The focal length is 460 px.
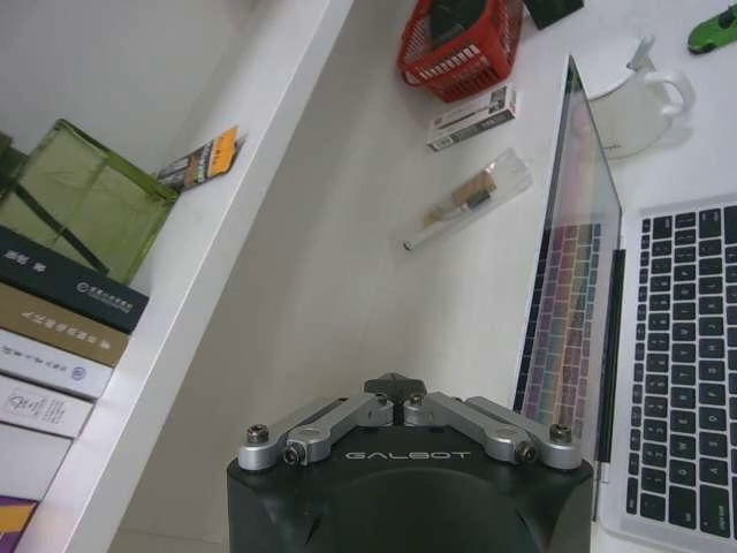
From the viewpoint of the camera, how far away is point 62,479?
0.23m

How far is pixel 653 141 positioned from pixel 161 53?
542 mm

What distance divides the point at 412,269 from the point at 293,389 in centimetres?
24.1

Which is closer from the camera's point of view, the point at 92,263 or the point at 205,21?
the point at 92,263

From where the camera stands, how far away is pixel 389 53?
2.546ft

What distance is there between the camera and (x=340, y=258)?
2.113 feet

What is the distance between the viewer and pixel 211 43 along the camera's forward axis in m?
0.53

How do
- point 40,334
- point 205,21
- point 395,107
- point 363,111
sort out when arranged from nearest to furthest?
point 40,334, point 205,21, point 363,111, point 395,107

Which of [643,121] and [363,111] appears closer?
[643,121]

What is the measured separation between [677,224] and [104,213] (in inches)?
19.29

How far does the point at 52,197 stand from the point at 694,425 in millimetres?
488

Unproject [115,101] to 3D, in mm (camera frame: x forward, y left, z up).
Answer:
(447, 253, 180)

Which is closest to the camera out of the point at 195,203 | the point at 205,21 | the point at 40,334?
the point at 40,334

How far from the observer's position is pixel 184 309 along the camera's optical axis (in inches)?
9.36

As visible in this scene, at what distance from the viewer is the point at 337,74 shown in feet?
2.23

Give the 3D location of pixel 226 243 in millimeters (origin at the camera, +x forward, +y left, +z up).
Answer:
(258, 82, 22)

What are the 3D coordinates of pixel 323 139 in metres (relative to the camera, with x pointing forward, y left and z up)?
(0.643, 0.067, 0.203)

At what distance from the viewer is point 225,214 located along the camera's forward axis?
0.26 m

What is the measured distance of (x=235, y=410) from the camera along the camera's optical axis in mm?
505

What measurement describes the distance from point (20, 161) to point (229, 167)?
0.14 metres

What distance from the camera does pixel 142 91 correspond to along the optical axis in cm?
46.6

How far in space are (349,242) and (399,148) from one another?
21.5 cm

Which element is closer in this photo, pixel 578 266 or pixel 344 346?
pixel 578 266
